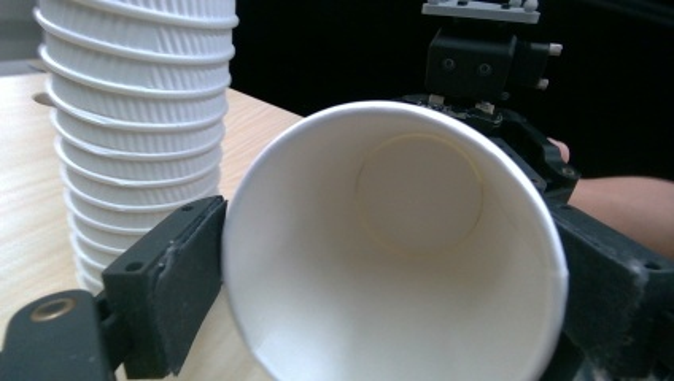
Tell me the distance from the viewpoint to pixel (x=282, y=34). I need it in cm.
Pixel (x=282, y=34) has a depth from the camera of 70.0 centimeters.
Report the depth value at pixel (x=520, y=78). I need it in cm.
In this image, the depth of pixel (x=520, y=78) is roughly 19.3 centimeters.
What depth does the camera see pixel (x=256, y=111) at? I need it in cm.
The distance between the lens and pixel (x=256, y=111) is 56.1 centimeters.
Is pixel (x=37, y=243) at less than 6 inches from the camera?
no
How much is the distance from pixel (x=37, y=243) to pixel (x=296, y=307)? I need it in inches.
As the crow flies, pixel (x=37, y=243) to pixel (x=296, y=307) is 10.1 inches.
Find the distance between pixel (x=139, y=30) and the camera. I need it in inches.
Seen from the camera, pixel (x=139, y=30) lies at a depth of 5.1 inches.
